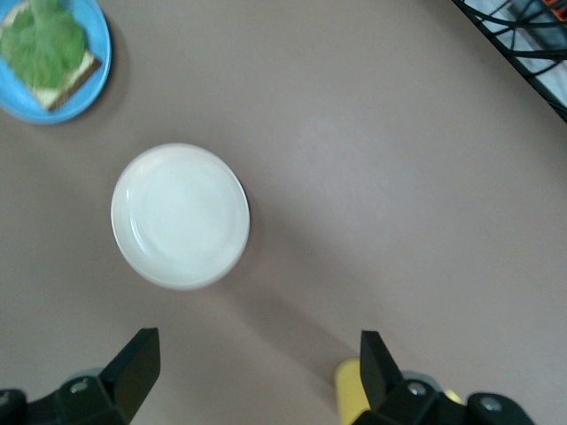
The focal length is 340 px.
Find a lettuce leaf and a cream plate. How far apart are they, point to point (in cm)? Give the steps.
Lettuce leaf: pixel (42, 44), depth ~ 46.1 cm
Cream plate: pixel (180, 214), depth ~ 49.6 cm
Difference in the image plane ~ 29.2 cm
Depth difference = 49.6 - 46.1 = 3.5 cm
Distance = sqrt(difference in the image plane**2 + depth difference**2) = sqrt(29.2**2 + 3.5**2) = 29.4 cm
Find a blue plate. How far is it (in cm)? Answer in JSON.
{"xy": [16, 99], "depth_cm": 48.9}
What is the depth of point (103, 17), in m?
0.462
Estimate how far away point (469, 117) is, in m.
0.458
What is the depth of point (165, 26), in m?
0.481
